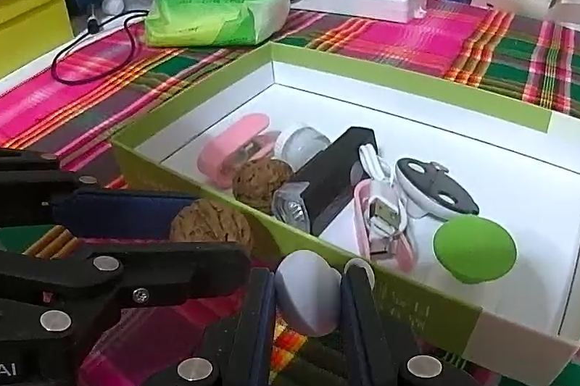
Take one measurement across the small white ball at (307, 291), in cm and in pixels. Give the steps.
Physical span ≈ 2.5 cm
Edges: (306, 335), (309, 250)
Apparent span = √((309 - 306)² + (335 - 250)²) = 85 px
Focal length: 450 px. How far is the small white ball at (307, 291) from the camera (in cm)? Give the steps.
Depth = focal length × physical span / apparent span = 450 × 2.5 / 85 = 13.2 cm
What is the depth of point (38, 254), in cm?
21.5
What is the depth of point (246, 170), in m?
0.21
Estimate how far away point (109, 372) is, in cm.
15.8
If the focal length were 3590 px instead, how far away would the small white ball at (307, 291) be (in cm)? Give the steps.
Depth = focal length × physical span / apparent span = 3590 × 2.5 / 85 = 105.6 cm
